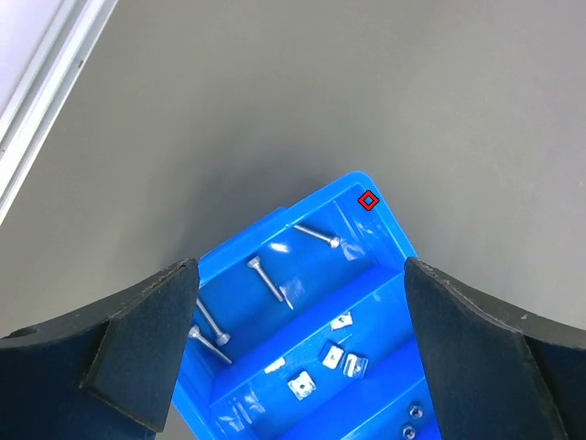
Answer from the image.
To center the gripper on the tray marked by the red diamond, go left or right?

right

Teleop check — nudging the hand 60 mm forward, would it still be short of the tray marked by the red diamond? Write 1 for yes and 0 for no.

1

